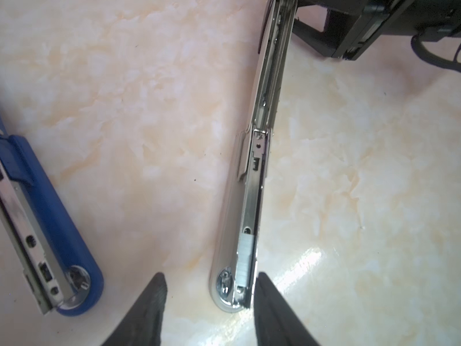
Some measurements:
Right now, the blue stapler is 11 centimeters from the gripper tips.
